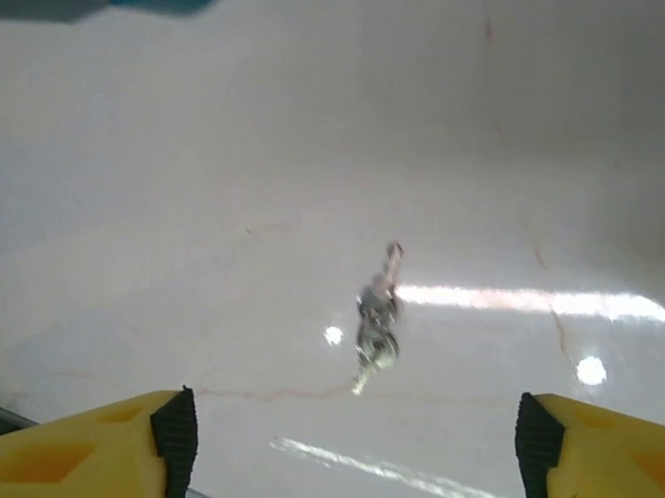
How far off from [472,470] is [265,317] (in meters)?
0.090

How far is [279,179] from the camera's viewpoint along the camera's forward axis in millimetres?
167

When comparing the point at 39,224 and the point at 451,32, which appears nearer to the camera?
the point at 451,32

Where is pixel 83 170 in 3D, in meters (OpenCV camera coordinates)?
(-0.115, -0.036, 0.232)

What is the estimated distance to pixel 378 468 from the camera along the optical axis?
0.184 metres

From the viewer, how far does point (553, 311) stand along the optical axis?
0.128 metres

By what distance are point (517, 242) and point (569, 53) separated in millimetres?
47

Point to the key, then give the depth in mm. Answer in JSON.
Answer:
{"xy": [378, 321], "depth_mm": 162}

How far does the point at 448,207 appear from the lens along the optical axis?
0.445ft

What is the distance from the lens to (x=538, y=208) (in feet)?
0.400

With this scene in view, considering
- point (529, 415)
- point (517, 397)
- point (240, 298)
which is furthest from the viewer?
point (240, 298)

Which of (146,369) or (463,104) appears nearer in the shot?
(463,104)

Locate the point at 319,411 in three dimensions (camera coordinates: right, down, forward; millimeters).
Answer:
(-5, 62, 193)

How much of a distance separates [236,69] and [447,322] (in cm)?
10.5

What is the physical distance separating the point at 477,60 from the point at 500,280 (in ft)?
0.189

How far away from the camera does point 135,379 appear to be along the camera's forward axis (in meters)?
0.268

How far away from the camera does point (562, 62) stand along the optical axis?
4.28 inches

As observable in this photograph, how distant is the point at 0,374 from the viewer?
38.8 cm
